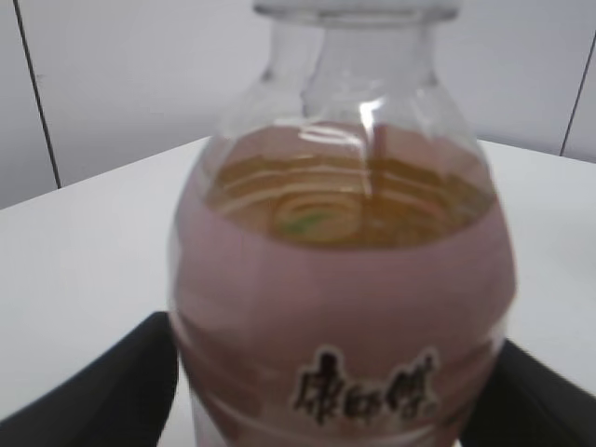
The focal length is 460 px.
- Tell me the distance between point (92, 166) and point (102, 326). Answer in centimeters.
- About 28.7 centimeters apart.
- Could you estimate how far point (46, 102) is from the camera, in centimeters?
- Somewhere near 45.0 centimeters.
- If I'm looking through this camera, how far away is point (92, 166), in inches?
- Close to 19.6 inches.
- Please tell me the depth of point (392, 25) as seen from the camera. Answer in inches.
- Estimated at 21.6 inches.
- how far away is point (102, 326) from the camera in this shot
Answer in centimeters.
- I'd say 25.8 centimeters.
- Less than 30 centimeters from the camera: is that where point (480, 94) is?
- No
